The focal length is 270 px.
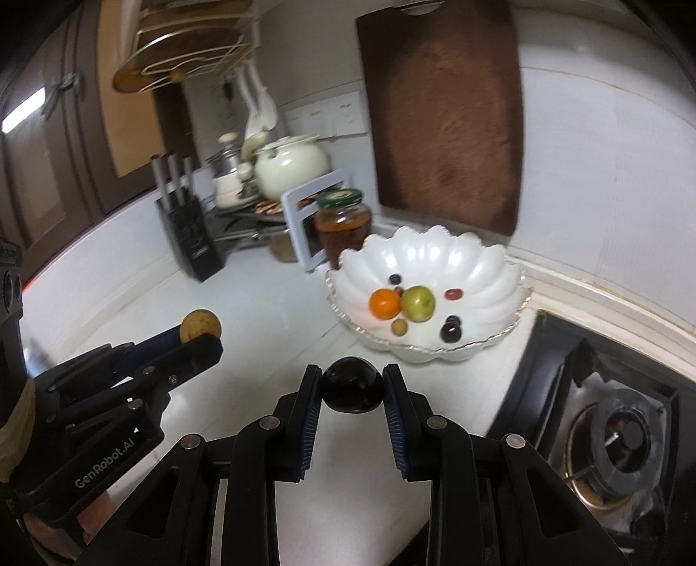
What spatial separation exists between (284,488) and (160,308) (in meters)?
0.53

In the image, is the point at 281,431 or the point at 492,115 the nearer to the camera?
the point at 281,431

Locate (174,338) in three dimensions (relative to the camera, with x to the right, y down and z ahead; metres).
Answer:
(-0.110, 0.025, 0.140)

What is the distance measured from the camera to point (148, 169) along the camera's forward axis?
56.3 centimetres

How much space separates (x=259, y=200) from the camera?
0.57m

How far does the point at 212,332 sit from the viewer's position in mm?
141

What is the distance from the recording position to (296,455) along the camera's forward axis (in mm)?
69

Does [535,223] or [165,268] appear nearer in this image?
[535,223]

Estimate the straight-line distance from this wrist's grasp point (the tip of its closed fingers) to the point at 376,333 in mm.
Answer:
224

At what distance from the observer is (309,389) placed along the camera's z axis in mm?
100

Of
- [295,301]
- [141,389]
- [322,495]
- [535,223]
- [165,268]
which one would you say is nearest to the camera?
[141,389]

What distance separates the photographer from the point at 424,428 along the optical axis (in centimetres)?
7.5

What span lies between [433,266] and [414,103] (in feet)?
0.92

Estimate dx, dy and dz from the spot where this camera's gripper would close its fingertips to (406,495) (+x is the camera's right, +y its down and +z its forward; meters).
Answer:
(0.050, 0.144, 0.066)

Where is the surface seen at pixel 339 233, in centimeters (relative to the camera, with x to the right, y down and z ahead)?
(-1.9, -10.8, 43.7)

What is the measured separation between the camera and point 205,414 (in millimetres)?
294

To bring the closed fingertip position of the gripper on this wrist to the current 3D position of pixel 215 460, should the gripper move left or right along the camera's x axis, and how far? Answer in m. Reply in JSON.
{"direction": "left", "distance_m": 0.043}

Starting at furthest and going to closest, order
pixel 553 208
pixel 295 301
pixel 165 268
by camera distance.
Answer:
1. pixel 165 268
2. pixel 295 301
3. pixel 553 208

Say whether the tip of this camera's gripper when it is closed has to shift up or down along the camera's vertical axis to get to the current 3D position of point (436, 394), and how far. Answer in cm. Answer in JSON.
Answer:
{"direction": "down", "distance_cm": 7.2}

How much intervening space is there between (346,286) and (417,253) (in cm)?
15.0

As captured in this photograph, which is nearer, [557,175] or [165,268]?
[557,175]

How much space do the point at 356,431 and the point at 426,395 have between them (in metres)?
0.09

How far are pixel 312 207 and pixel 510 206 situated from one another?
34.0 centimetres

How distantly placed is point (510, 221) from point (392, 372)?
342 mm

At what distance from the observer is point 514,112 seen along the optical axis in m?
0.24

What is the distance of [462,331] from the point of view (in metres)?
0.34

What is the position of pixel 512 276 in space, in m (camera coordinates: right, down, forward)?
(0.233, -0.032, 0.338)
